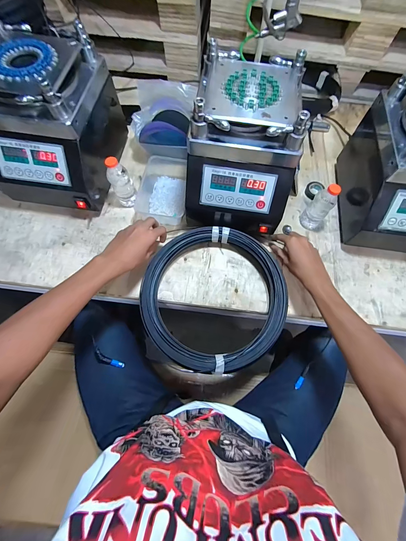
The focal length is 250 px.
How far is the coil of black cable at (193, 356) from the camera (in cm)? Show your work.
Edge pixels: (139, 300), (288, 300)
Physical size ≈ 32.6 cm
Size in pixels = 288 − 139 = 149 px
Depth = focal length × physical size ÷ size in pixels = 250 × 32.6 ÷ 149 = 54.7 cm
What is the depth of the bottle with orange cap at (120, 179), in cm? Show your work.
Edge pixels: (106, 157), (133, 206)
Physical size ≈ 13.8 cm
Size in pixels = √((133 − 106)² + (206 − 157)²) = 56 px
Depth = focal length × physical size ÷ size in pixels = 250 × 13.8 ÷ 56 = 61.6 cm
